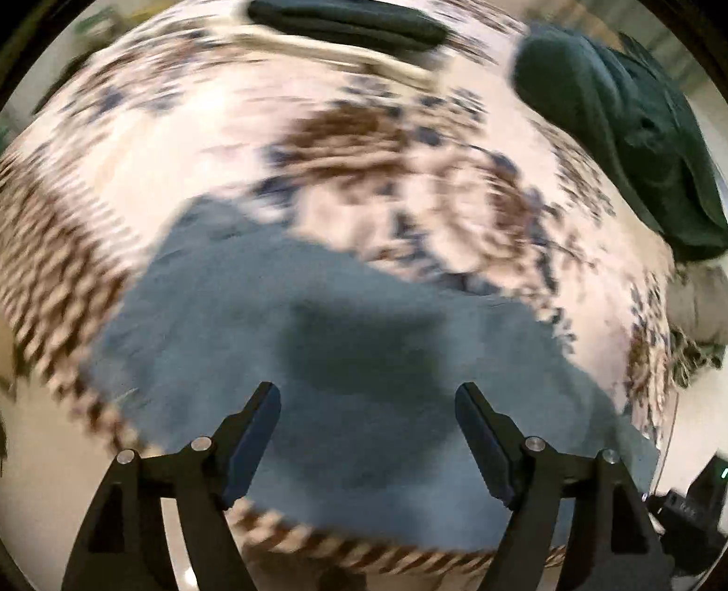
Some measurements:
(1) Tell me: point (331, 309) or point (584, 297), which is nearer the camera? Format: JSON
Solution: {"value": "point (331, 309)"}
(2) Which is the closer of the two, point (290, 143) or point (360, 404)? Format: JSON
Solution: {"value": "point (360, 404)"}
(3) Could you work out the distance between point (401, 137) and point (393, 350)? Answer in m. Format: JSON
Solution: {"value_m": 0.253}
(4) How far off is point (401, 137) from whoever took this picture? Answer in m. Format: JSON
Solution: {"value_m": 0.307}
